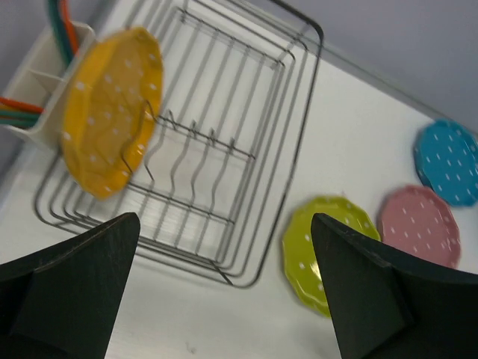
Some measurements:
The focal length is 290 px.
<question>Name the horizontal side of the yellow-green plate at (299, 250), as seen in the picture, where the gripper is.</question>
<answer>Left</answer>
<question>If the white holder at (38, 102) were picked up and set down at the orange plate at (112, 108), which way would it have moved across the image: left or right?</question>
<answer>Right</answer>
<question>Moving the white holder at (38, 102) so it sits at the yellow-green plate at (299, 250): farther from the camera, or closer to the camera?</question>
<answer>Farther</answer>
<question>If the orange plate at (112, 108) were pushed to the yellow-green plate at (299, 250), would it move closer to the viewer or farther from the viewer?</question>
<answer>Farther</answer>
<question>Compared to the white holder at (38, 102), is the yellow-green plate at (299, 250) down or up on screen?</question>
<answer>Down</answer>
